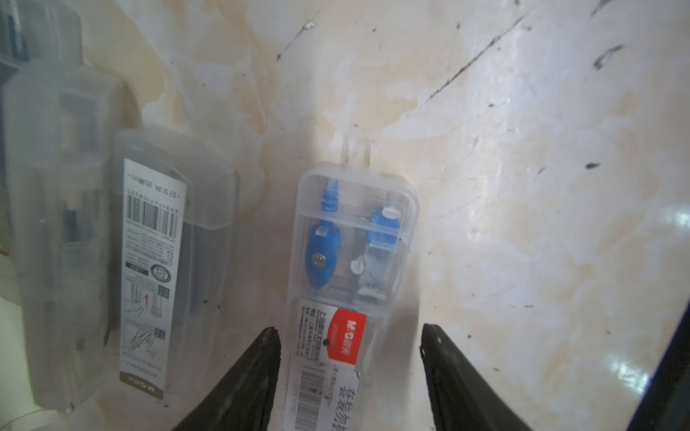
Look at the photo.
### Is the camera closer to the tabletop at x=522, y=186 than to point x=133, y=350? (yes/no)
Yes

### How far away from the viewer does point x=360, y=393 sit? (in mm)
Point x=360, y=393 sits about 107mm away.

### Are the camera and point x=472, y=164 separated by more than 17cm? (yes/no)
No

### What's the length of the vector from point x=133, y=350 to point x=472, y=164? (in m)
approx 0.163m

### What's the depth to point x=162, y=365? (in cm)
It's roughly 11.0cm from the lens.

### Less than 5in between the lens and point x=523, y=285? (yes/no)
Yes

